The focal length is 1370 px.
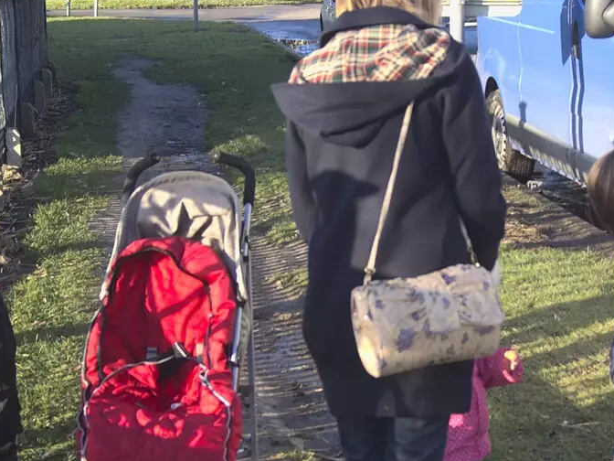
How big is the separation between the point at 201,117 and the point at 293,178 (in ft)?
43.3

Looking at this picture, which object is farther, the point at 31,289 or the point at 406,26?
the point at 31,289

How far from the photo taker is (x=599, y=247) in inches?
391

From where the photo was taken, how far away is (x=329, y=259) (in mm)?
3690

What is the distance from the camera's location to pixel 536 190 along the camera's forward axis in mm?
12669

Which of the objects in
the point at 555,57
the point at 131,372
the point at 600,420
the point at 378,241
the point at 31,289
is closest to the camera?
the point at 378,241

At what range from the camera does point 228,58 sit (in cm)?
2331

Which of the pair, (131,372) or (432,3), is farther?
(131,372)

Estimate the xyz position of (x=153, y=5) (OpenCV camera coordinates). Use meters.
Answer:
(-4.73, -6.94, 43.37)

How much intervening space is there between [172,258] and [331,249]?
1.45m

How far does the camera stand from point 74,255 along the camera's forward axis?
31.5 feet

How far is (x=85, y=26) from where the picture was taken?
109ft

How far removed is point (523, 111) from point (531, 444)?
622cm

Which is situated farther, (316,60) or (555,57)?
(555,57)

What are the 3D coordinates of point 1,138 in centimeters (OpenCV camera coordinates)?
(-278, -83, 1280)

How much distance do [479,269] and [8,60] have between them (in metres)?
10.8

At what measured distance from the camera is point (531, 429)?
6.13 m

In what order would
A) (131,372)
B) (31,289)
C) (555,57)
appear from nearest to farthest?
(131,372) → (31,289) → (555,57)

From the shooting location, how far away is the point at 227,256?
517cm

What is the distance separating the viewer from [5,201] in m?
11.7

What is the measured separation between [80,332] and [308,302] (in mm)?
4148

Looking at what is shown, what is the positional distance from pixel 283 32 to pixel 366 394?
94.7 ft

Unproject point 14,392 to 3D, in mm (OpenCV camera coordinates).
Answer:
(-1212, 675, 5740)
